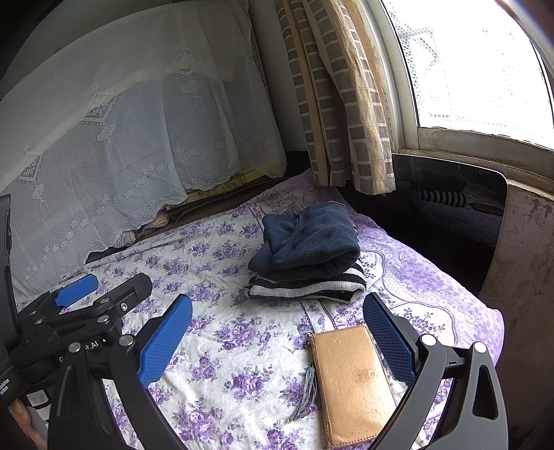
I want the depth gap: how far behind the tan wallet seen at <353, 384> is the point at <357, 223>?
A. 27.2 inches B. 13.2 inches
B

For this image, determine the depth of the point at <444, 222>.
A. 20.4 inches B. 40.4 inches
A

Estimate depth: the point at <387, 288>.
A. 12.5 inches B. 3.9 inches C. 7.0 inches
A

